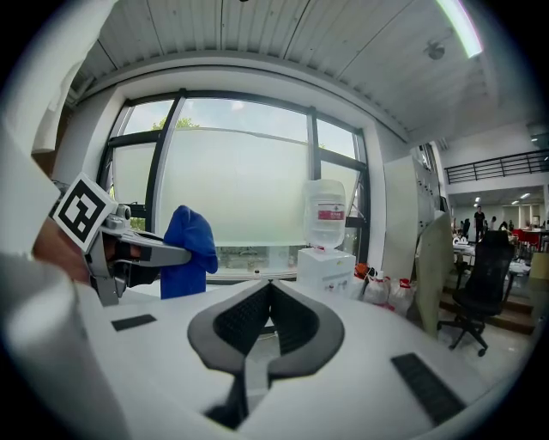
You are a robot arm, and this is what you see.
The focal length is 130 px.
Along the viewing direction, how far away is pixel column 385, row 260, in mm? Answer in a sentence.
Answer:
The range from the camera to pixel column 385, row 260 is 1341 mm.
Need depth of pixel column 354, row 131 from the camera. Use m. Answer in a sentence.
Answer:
Measured from the camera, pixel column 354, row 131 is 1.682 m away.
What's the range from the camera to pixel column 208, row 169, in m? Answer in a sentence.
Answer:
In this image, the depth of pixel column 208, row 169 is roughly 1.187 m.
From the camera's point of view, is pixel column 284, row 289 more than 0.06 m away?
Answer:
Yes.
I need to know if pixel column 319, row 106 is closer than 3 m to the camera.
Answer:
Yes.
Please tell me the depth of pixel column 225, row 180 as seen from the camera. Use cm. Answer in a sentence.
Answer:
From the lens, pixel column 225, row 180 is about 123.0 cm away.
